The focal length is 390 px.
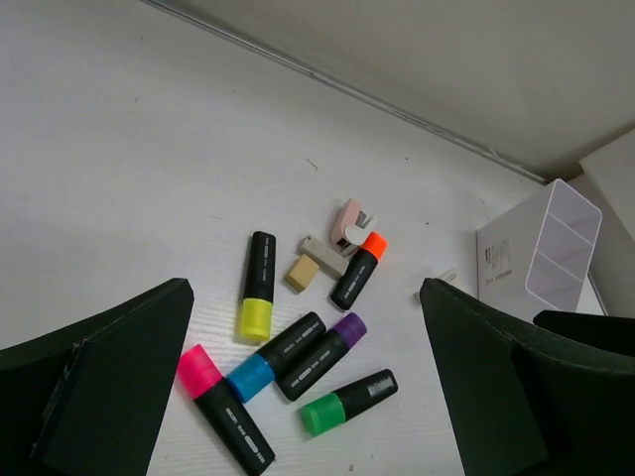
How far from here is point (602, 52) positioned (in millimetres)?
597

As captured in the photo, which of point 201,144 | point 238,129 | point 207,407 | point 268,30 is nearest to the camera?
point 207,407

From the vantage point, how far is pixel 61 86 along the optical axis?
0.351 m

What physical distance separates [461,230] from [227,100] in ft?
1.217

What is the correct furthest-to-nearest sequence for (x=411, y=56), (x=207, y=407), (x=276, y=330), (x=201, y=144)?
(x=411, y=56)
(x=201, y=144)
(x=276, y=330)
(x=207, y=407)

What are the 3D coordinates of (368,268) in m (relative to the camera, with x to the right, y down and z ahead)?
(0.052, 0.027, 0.420)

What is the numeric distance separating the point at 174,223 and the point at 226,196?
0.063 metres

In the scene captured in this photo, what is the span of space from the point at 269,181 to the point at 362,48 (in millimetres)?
294

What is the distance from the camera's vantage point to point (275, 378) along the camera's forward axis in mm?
323

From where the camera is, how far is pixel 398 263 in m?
0.472

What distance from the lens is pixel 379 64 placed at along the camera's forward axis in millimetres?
603

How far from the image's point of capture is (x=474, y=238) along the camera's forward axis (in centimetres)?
58.3

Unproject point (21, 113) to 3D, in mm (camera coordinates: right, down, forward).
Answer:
(-250, -109, 321)

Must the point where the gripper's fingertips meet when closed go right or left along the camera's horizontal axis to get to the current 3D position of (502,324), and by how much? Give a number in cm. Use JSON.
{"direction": "right", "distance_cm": 5.0}

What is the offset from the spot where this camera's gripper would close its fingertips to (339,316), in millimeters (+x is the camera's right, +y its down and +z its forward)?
(26, 57, 242)

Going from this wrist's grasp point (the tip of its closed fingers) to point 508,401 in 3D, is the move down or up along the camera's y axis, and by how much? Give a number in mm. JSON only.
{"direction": "down", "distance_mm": 18}

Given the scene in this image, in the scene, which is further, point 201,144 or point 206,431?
point 201,144

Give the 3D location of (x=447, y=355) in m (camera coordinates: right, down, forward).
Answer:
(0.040, 0.035, 0.122)

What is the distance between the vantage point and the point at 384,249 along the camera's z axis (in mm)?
454

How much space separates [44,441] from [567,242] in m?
0.582

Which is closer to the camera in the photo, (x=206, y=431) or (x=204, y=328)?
(x=206, y=431)

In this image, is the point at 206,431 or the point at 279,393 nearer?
the point at 206,431

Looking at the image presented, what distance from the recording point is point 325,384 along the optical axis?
35.0cm

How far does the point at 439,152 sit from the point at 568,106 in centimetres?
26.9

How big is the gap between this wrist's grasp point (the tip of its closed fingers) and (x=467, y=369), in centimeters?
6.6

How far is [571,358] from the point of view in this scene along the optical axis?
0.229 ft

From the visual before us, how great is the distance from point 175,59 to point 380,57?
1.011 feet
